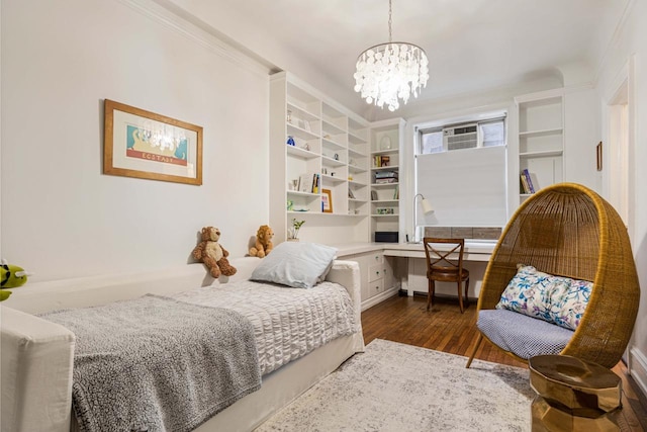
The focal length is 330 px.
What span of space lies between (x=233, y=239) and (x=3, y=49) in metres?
1.78

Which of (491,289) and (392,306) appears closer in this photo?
(491,289)

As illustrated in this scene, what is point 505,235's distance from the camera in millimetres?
2340

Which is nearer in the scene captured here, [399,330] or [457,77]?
[399,330]

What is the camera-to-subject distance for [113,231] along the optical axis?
2.06m

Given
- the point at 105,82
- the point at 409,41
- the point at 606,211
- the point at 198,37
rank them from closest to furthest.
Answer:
the point at 606,211 → the point at 105,82 → the point at 198,37 → the point at 409,41

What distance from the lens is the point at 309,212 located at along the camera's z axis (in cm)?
354

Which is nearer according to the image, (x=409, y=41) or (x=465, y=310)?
(x=409, y=41)

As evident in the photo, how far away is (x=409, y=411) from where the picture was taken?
1.73 metres

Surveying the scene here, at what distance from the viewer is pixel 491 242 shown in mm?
4059

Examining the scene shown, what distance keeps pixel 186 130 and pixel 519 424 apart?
8.93ft

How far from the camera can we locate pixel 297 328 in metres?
1.83

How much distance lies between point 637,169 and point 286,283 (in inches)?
94.0

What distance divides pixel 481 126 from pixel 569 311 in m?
3.12

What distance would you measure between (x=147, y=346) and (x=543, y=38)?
3918 mm

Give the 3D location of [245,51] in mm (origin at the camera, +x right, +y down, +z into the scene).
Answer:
(-690, -1451, 2916)

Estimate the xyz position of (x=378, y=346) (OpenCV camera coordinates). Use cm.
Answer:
(44, 103, 262)

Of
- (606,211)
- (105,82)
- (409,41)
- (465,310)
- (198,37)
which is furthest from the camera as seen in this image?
(465,310)

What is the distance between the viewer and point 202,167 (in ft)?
8.57

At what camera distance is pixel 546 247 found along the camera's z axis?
2262 mm

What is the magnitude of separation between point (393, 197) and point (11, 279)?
4054mm

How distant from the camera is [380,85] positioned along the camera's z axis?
2.28 metres

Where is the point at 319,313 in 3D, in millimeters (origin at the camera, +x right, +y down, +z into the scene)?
(-22, 595, 2029)
